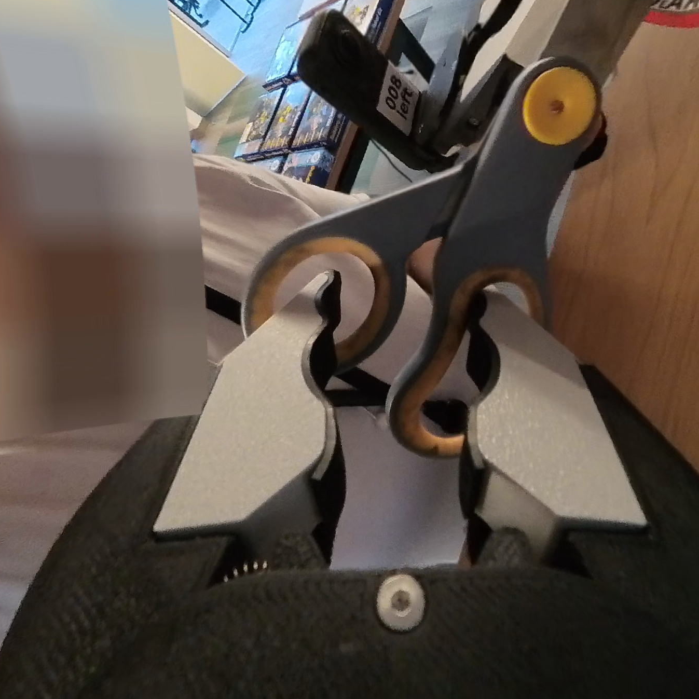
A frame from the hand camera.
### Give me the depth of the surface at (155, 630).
Maybe 55 mm.

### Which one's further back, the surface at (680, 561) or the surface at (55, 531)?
The surface at (55, 531) is more distant.

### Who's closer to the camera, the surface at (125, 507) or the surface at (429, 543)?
The surface at (125, 507).

